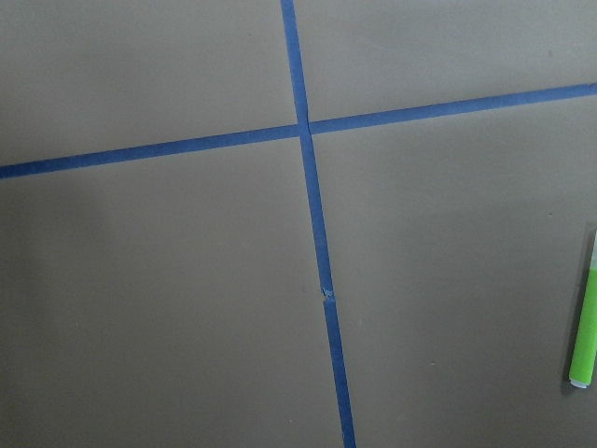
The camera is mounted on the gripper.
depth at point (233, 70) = 0.343 metres
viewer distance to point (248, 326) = 0.353 metres
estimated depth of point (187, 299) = 0.350 metres
